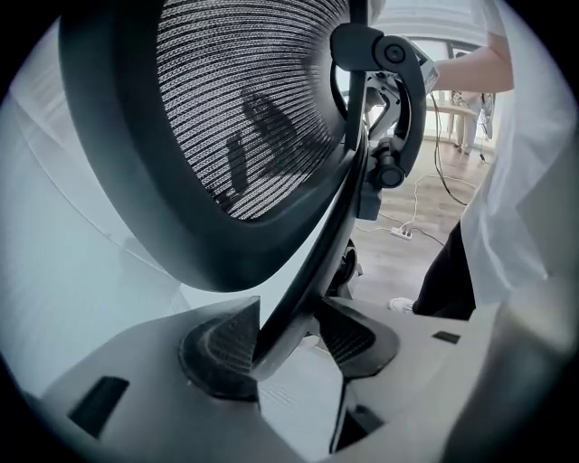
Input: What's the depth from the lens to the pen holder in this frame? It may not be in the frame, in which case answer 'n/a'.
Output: n/a
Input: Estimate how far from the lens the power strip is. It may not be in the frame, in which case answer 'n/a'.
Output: Estimated at 100.8 centimetres.
